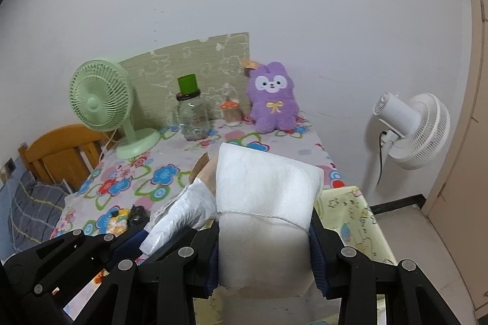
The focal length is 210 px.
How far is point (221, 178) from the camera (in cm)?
11.0
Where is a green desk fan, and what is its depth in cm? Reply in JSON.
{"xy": [101, 95], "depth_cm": 37.8}
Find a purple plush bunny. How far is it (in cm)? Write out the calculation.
Position in the image: (275, 107)
Endpoints: (251, 101), (292, 94)
Size in the image = sqrt((292 - 251)**2 + (101 - 94)**2) = 42 px
Real size ~ 12.0 cm
Depth = focal length * real size / size in the image = 210 * 12.0 / 42 = 60.0 cm
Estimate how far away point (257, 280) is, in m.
0.083
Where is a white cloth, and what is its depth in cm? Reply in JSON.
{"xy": [263, 254], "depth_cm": 8.6}
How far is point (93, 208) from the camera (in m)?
0.364
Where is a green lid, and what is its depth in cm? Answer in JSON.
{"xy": [187, 83], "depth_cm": 49.1}
